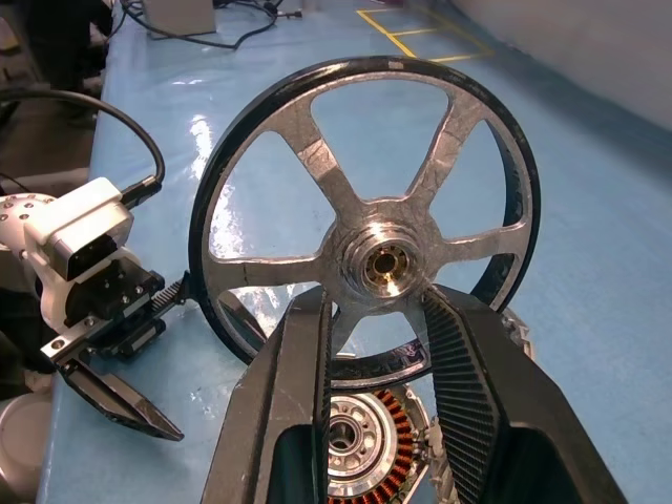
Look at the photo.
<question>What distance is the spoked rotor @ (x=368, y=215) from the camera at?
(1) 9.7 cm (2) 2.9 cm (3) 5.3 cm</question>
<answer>(1) 9.7 cm</answer>
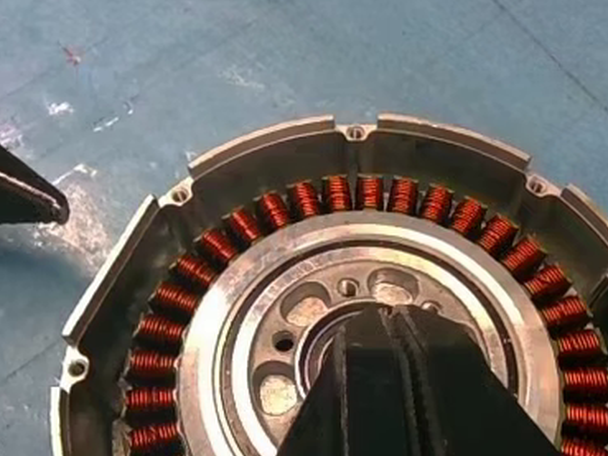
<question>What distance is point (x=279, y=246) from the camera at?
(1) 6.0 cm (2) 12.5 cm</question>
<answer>(2) 12.5 cm</answer>
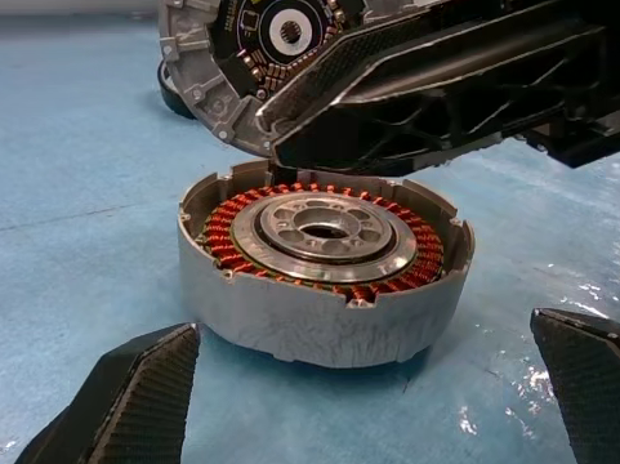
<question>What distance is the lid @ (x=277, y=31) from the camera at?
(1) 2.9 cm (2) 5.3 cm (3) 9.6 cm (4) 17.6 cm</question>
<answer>(4) 17.6 cm</answer>
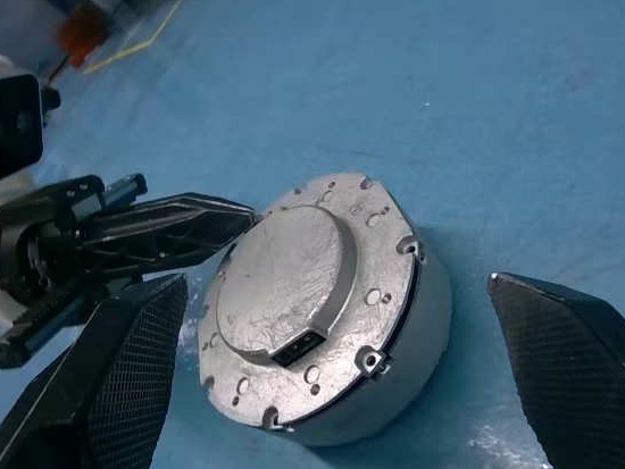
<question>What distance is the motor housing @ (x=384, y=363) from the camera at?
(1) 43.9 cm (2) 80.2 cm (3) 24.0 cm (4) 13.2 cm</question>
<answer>(4) 13.2 cm</answer>
